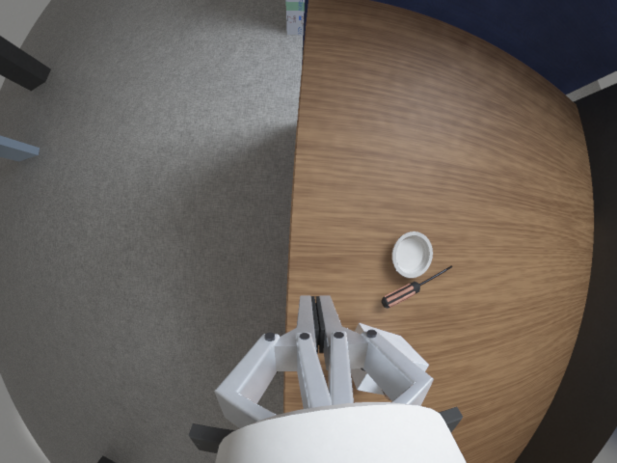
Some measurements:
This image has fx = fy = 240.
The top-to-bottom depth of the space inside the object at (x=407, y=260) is 0.01 m.
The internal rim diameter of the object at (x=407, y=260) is 0.05 m.
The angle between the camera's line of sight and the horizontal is 87°.
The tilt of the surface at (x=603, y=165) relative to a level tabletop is 90°.
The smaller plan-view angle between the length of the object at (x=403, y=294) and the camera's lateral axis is 23°.
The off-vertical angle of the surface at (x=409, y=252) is 90°.
